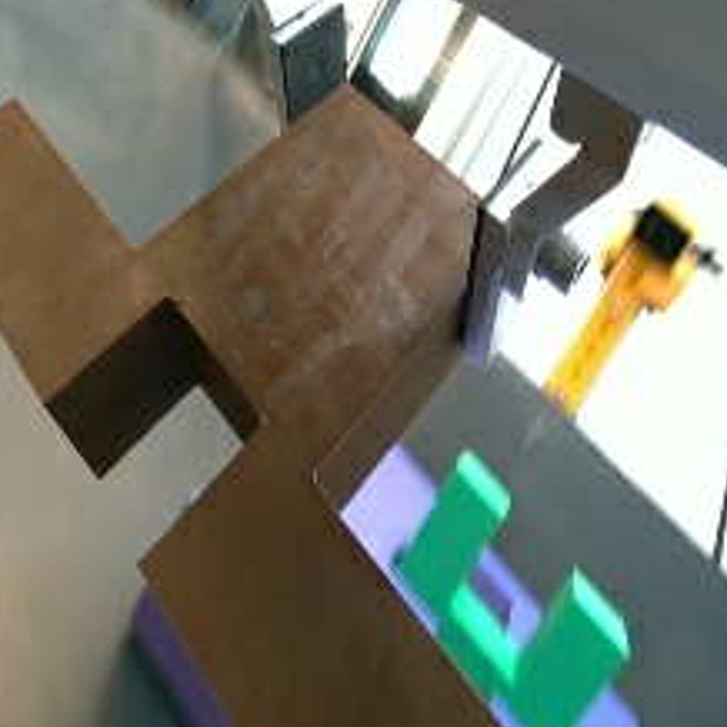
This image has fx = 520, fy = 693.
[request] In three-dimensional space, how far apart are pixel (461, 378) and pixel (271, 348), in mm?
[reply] 393
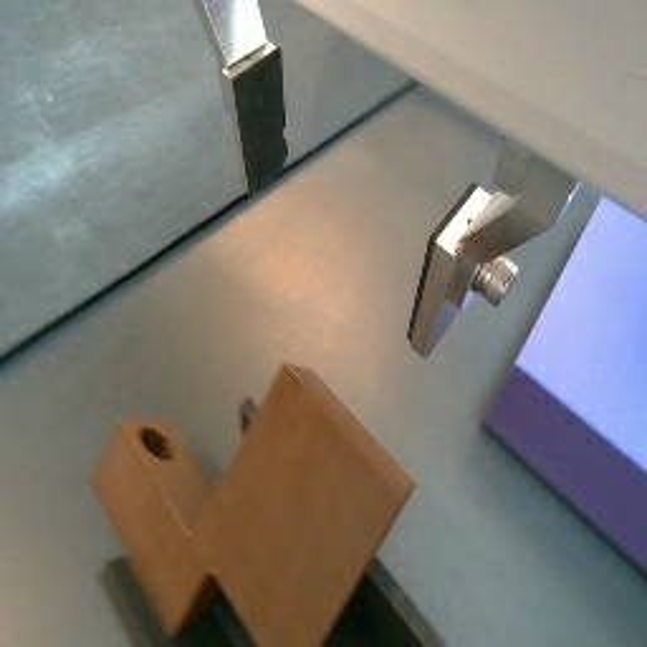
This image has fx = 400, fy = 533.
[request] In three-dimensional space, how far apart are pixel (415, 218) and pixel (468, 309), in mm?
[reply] 89
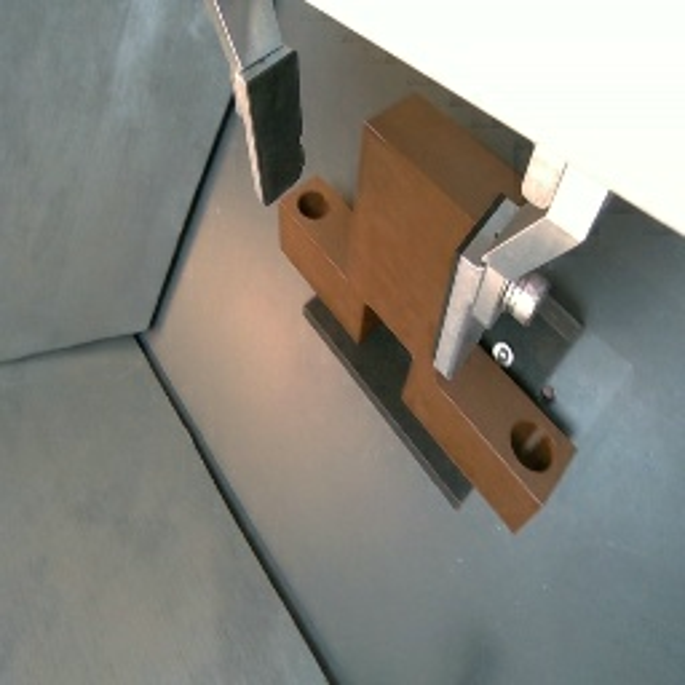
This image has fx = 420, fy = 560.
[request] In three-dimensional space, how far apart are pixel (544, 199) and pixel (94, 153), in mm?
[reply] 342
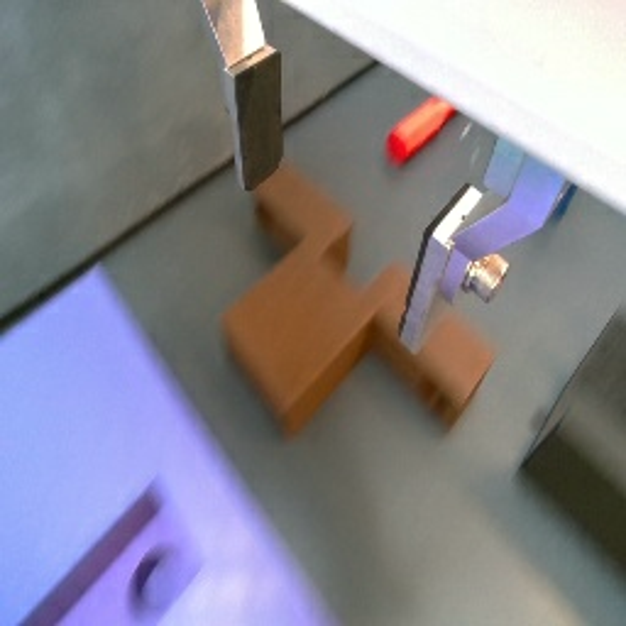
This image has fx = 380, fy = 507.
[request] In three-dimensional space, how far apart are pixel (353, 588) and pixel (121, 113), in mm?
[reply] 283
